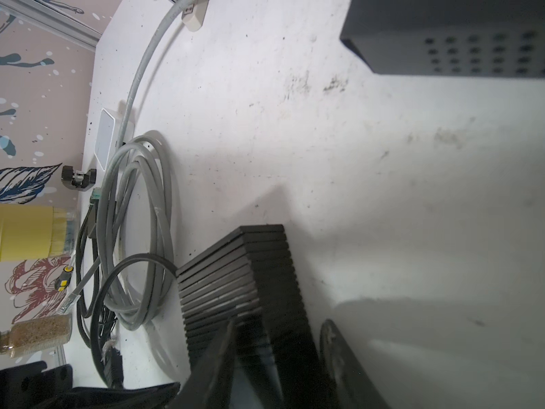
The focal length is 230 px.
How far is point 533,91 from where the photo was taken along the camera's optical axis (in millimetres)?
60

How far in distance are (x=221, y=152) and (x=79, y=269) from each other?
0.502m

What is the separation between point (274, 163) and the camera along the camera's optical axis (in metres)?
0.126

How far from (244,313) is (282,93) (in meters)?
0.105

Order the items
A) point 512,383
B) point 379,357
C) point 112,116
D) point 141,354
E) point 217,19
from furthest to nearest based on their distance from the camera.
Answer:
point 112,116 → point 141,354 → point 217,19 → point 379,357 → point 512,383

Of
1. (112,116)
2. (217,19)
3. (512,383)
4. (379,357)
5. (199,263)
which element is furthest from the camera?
(112,116)

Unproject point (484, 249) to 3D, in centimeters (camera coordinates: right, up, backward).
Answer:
(6.2, -1.2, -6.5)

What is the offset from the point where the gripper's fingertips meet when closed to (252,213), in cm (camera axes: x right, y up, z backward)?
(-1.4, 4.4, -4.0)

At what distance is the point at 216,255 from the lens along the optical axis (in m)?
0.110

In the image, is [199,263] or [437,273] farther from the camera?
[199,263]

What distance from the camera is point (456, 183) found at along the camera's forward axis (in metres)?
0.070

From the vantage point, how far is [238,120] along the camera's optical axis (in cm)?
15.1

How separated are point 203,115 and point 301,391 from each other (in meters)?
0.177

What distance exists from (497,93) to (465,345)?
0.070m

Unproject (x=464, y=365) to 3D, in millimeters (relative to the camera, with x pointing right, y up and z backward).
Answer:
(57, -45, -66)

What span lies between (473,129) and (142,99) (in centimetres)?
33.7

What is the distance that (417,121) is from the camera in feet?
0.258

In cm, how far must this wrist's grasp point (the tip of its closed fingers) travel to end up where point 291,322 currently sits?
0.6

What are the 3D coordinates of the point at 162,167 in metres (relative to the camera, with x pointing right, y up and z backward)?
(-0.101, 0.032, -0.215)

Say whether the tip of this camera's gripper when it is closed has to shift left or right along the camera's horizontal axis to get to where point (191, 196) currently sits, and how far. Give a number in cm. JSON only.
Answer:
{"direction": "left", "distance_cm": 6.8}

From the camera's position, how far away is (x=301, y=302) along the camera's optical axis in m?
0.104

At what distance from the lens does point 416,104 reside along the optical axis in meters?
0.079

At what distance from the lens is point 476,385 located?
0.064m

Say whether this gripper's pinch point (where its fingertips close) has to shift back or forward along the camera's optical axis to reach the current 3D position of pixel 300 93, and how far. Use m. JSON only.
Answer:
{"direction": "forward", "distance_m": 0.021}

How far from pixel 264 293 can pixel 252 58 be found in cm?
13.2

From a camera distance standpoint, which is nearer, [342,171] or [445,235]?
[445,235]

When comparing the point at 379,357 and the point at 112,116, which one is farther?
the point at 112,116
